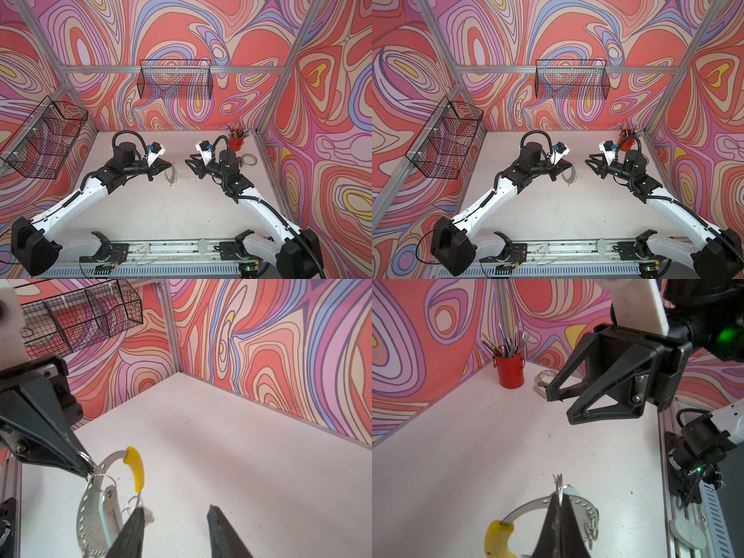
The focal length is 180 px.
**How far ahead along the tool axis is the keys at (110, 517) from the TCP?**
29 mm

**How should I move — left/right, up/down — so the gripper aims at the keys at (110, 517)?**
left: 48 mm, down: 42 mm

